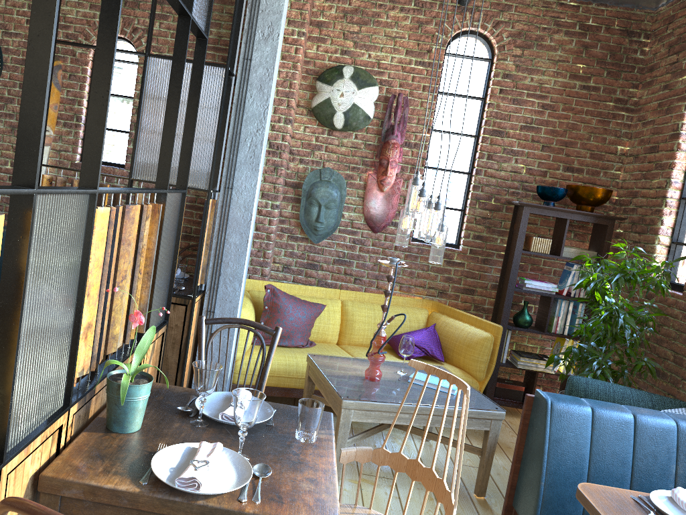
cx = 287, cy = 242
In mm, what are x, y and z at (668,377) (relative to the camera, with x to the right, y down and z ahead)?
(2433, 862, 3758)

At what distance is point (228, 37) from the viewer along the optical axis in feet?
15.9

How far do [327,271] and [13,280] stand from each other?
385cm

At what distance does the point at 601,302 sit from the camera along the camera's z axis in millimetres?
3839

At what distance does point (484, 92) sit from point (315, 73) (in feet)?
4.60

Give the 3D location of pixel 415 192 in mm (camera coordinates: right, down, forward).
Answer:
(707, -272, 3245)

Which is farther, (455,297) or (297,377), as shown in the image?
(455,297)

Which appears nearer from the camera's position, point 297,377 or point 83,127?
point 297,377

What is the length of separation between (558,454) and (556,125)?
318cm

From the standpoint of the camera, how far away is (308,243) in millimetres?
4958

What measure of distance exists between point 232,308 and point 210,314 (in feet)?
0.43

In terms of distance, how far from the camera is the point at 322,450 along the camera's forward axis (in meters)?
1.82

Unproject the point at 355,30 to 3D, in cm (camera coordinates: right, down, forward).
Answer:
(55, -171, 478)

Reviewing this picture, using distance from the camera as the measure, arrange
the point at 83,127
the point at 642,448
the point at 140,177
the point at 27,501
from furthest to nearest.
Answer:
the point at 83,127, the point at 140,177, the point at 642,448, the point at 27,501

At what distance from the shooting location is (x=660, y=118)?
432 centimetres

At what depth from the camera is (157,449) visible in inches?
65.6

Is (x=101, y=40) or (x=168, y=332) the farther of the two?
(x=168, y=332)

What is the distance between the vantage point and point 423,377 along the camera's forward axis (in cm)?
344

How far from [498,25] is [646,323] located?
2.53 metres

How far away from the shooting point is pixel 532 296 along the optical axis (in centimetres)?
489

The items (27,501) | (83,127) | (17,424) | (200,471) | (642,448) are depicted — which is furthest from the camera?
(83,127)

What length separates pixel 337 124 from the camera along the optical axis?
4.77 m

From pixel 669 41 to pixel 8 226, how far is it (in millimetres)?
4852
